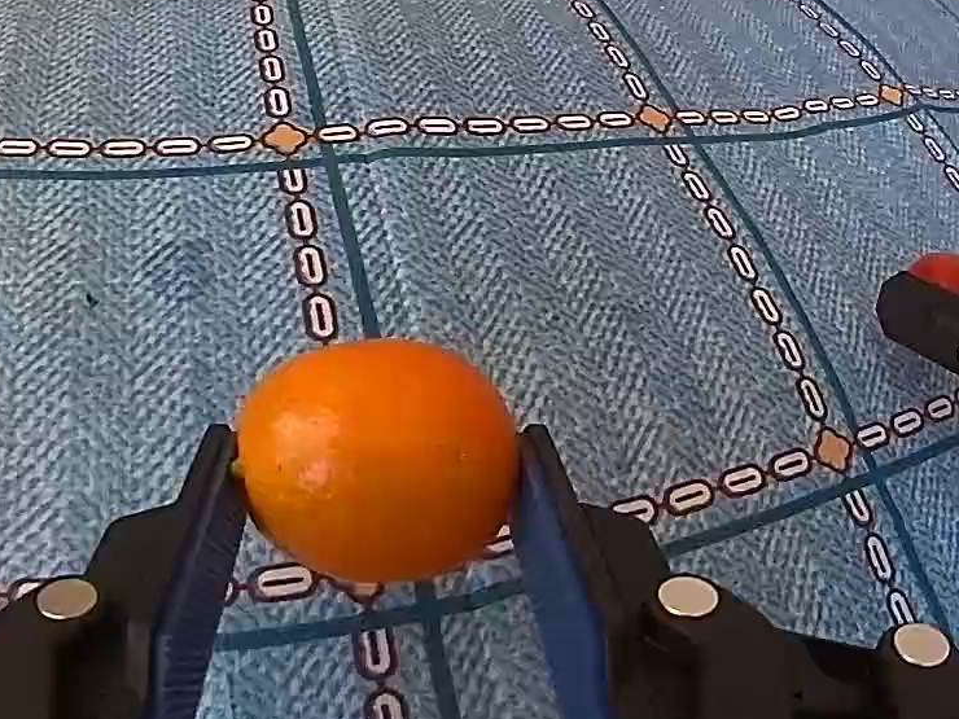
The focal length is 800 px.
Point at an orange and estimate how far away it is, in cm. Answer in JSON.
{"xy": [376, 455], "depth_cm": 10.0}
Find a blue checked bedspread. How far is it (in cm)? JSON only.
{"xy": [66, 140], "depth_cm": 22.1}
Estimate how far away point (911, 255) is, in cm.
22.7
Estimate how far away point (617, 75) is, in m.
0.27
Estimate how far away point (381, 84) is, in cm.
25.1
